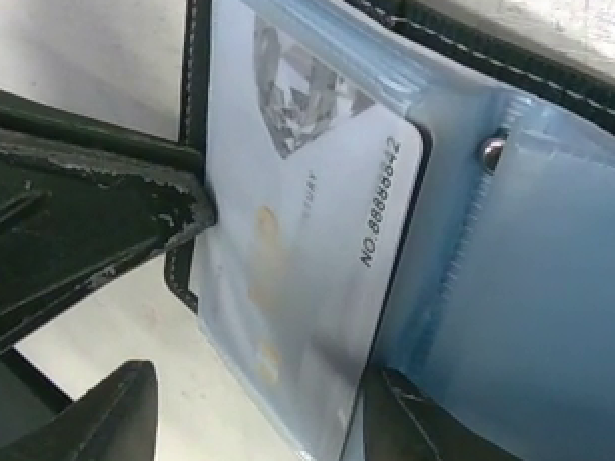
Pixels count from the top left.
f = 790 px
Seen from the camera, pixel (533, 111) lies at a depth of 11.4cm.
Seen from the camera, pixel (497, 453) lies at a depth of 9.7cm.
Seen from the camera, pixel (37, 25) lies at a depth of 23.2cm.
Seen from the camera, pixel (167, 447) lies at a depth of 25.6cm.
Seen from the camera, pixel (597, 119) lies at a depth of 10.9cm.
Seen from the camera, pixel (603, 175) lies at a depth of 10.8cm.
